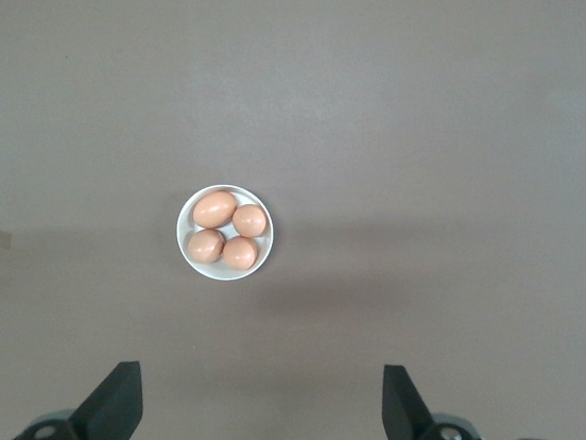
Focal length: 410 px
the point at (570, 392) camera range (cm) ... 57
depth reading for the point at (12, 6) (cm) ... 52
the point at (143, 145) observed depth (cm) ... 54
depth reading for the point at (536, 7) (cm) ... 50
